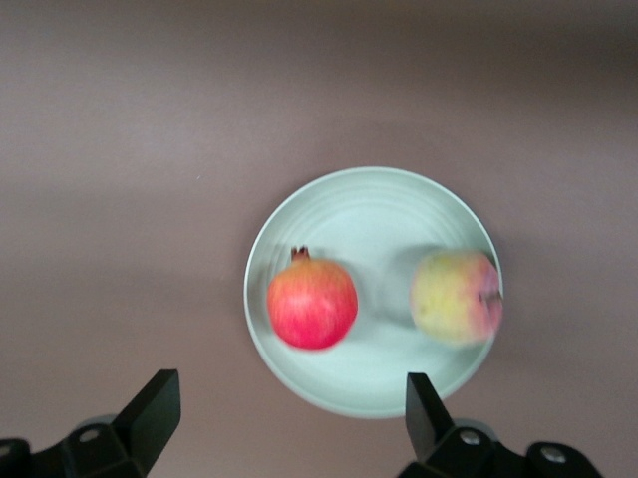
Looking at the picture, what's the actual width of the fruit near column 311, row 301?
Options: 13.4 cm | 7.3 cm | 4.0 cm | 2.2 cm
7.3 cm
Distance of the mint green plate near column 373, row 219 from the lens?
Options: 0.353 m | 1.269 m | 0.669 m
0.353 m
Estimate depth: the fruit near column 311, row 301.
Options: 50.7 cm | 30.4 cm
30.4 cm
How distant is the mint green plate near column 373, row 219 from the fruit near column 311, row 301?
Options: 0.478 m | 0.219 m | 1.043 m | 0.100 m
0.100 m
